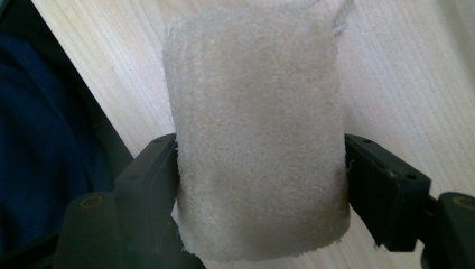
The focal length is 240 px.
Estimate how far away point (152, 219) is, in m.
0.068
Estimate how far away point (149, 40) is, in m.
0.133
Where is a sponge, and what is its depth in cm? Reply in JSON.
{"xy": [251, 76], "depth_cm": 6.9}
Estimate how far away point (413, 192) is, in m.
0.064
